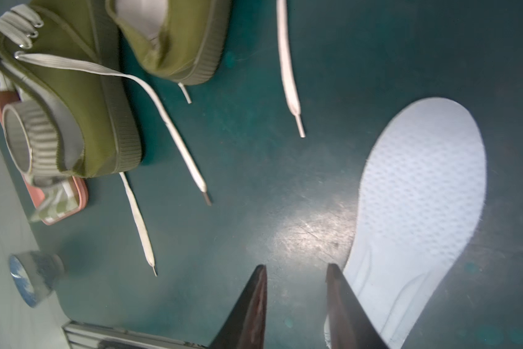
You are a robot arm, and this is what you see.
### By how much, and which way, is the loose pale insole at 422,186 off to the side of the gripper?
About 105 mm to the right.

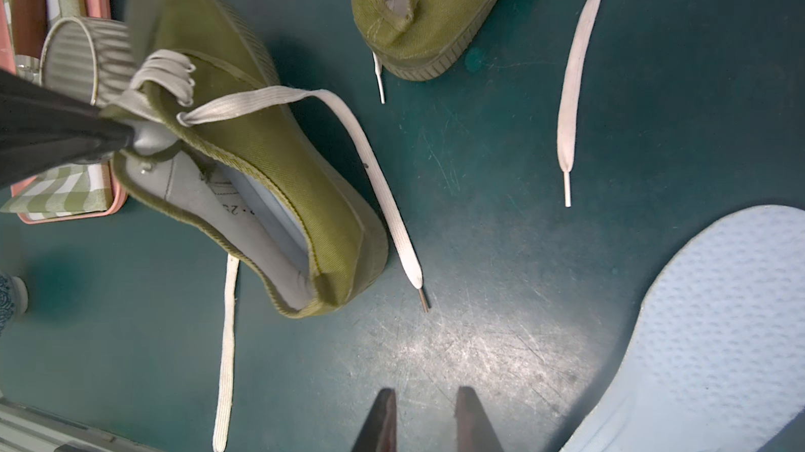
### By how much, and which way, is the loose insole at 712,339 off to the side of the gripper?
About 167 mm to the right.

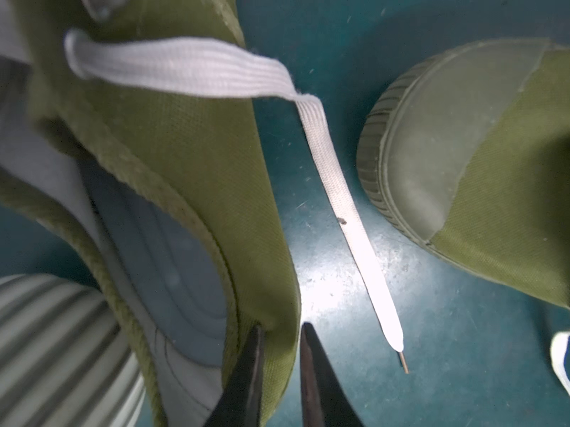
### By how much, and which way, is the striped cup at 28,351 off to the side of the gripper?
About 86 mm to the left.

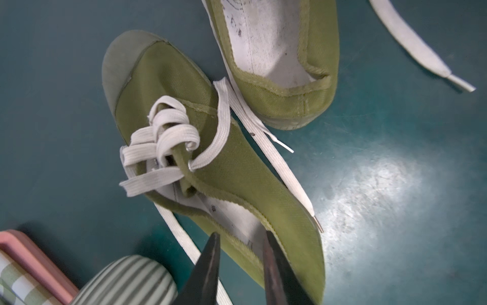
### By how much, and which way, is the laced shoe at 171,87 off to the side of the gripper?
About 57 mm to the left.

